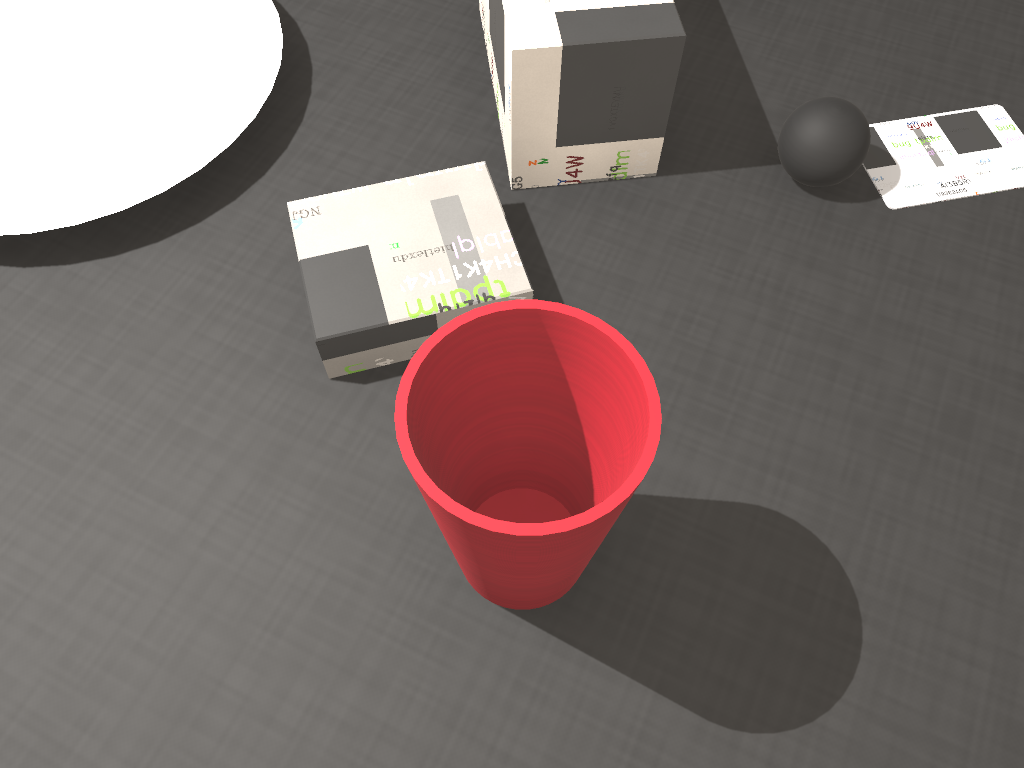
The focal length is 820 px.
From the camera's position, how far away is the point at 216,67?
0.416 m

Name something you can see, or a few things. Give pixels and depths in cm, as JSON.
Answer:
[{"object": "card", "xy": [945, 156], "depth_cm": 39.7}]

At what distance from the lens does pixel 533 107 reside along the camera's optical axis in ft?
1.128

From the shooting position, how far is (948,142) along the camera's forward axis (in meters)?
0.401

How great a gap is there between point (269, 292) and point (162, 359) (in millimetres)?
52

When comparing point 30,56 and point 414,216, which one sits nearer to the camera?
point 414,216

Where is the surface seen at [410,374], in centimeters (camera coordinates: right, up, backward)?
(-2.6, 0.2, -21.2)

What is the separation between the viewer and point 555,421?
265 mm

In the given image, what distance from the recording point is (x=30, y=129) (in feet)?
1.308

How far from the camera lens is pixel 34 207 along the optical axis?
36.2 centimetres

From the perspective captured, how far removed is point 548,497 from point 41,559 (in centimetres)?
18.5

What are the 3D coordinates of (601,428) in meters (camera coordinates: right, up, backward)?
(0.027, -0.013, -0.247)

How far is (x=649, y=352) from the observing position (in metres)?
0.341

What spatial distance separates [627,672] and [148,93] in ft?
1.172

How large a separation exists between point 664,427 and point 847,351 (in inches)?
3.45

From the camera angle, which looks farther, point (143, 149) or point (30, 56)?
point (30, 56)

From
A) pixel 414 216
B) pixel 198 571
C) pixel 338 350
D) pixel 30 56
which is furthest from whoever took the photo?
pixel 30 56

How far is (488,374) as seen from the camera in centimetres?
24.3
